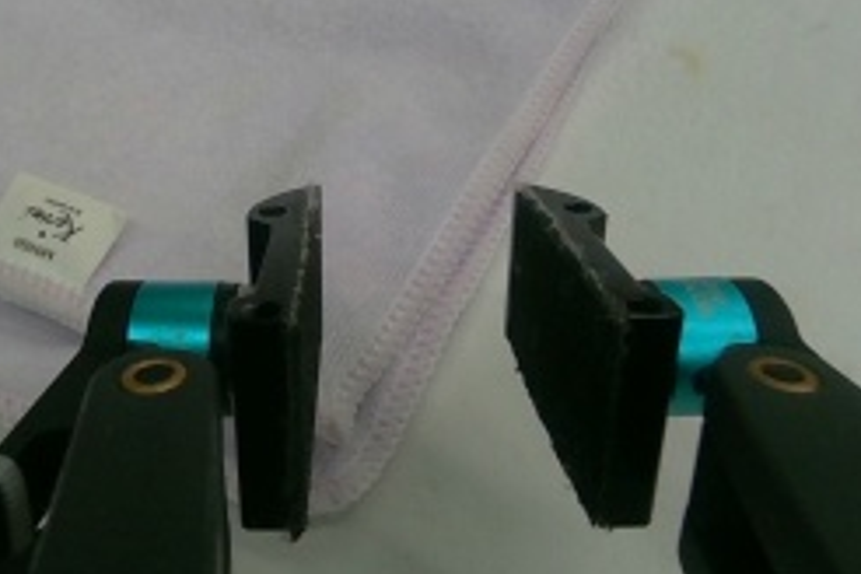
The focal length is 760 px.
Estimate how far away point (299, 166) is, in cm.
17.1
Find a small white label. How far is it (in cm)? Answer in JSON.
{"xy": [47, 229], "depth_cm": 16.4}
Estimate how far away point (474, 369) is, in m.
0.140
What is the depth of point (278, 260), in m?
0.083
